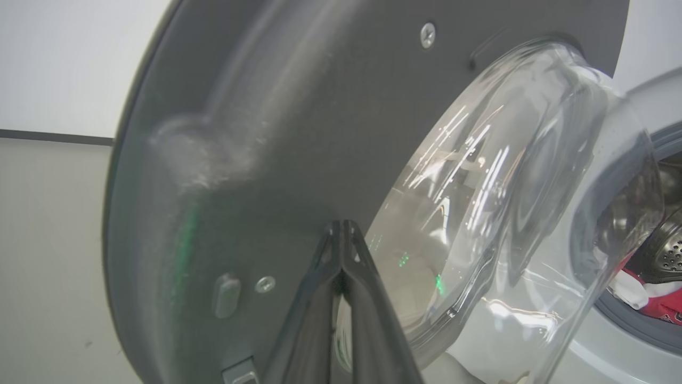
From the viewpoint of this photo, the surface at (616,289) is 40.0 cm away.
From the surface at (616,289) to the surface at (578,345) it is 11.1 cm.
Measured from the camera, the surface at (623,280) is 40.0 cm away.
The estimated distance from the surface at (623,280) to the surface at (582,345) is 12.5 cm.
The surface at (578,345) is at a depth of 41.3 cm.
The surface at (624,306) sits 38.5 cm from the camera.
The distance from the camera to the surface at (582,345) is 41.2 cm.
